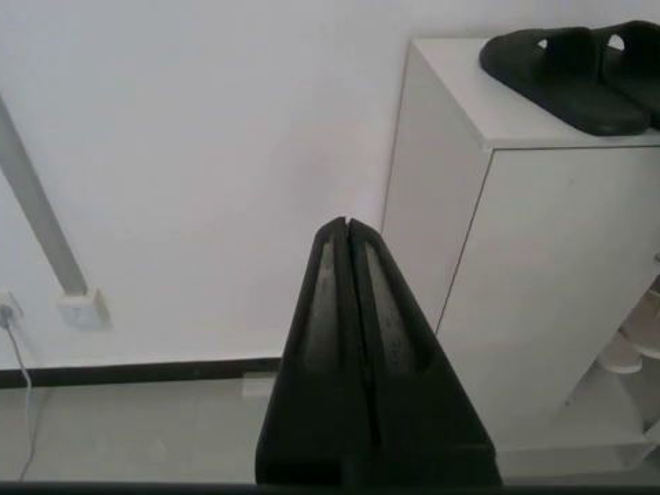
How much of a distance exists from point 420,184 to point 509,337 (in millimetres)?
241

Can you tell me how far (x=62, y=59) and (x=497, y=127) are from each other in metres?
0.589

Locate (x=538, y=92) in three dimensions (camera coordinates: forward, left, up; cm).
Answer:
(47.6, -21.5, 16.0)

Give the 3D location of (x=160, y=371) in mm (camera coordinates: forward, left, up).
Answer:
(1100, 426, -311)

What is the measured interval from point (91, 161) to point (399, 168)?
1.653 ft

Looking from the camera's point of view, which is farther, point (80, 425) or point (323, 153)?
point (80, 425)

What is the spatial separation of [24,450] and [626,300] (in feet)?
4.081

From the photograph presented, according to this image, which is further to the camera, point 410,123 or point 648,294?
point 648,294

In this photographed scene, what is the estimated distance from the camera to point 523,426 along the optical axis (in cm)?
84.8

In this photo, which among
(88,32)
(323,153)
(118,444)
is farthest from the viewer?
(118,444)

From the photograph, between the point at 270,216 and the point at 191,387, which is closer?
the point at 270,216

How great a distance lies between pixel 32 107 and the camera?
66.0cm

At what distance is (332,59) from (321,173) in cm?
19.1

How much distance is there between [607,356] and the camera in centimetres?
79.6

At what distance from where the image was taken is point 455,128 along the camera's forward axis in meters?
0.495

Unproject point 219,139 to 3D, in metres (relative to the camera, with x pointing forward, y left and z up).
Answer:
(0.722, 0.180, 0.174)

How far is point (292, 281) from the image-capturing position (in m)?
0.945

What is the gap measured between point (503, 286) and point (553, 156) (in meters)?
0.175

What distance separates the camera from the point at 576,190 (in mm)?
459

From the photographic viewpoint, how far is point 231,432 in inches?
41.64

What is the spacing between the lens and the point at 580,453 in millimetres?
1062

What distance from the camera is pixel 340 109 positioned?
0.709 m

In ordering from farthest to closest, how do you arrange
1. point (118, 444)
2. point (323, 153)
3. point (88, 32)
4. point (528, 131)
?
point (118, 444)
point (323, 153)
point (88, 32)
point (528, 131)
